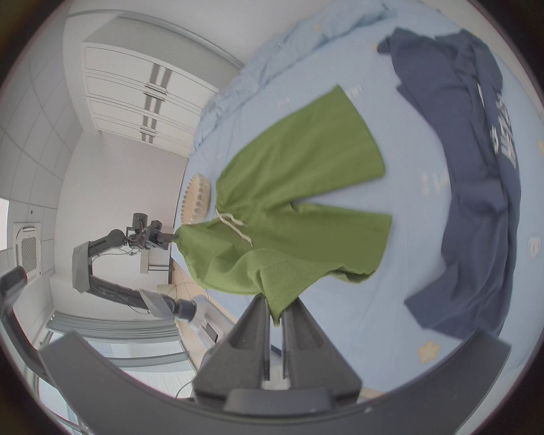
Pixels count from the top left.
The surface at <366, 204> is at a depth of 8.0 in.
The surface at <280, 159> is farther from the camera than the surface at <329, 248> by 4.4 in.
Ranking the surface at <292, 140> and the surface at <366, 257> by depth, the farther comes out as the surface at <292, 140>.
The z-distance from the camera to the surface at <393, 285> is 6.1 in.
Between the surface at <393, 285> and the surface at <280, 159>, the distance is 12.6 in.
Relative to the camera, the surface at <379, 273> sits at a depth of 6.8 in.
